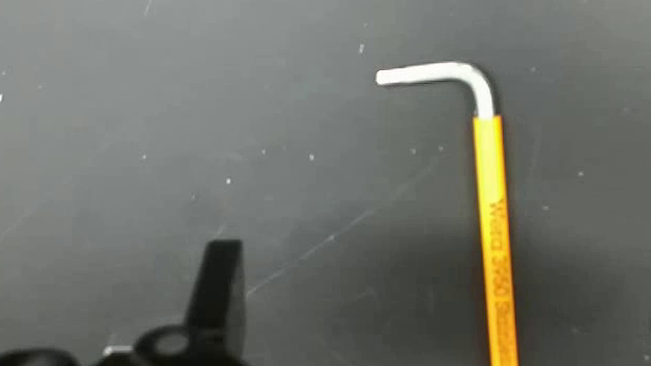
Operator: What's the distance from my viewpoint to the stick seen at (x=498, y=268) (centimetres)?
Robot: 23.7 cm
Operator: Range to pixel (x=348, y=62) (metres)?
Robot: 0.238 m
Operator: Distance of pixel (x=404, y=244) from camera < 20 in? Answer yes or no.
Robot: Yes
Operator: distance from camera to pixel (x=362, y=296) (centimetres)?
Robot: 25.1 cm
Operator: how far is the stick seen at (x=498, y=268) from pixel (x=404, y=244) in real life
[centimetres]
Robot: 3.0 cm
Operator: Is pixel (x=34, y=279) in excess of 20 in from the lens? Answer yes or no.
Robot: No
